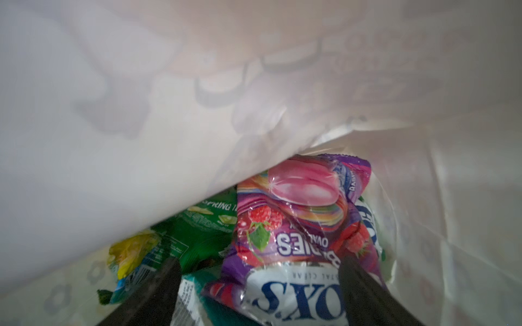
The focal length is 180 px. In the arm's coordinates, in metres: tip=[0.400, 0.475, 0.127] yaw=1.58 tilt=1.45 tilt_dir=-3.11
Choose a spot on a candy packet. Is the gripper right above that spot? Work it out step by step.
Candy packet: pixel (300, 228)
Going straight down, the gripper lands at: (266, 283)
Gap right in the image ≈ 0.024 m
Gap up in the image ≈ 0.026 m
Image right, in the arm's axes = (cos(yaw), sin(yaw)) = (cos(1.58), sin(1.58)) = (-0.009, 1.000)
Image up, in the arm's axes = (-sin(yaw), cos(yaw)) = (-1.000, -0.009)
Move = gap right × image right + gap up × image up = 0.024 × (-0.009, 1.000) + 0.026 × (-1.000, -0.009) = (-0.026, 0.024) m
Target = tip + move = (0.400, 0.475) + (-0.026, 0.024) = (0.374, 0.499) m
Length of the move = √((-0.026)² + 0.024²) = 0.035 m
Lined up (within 0.02 m)? 0.035 ≥ 0.02, so no
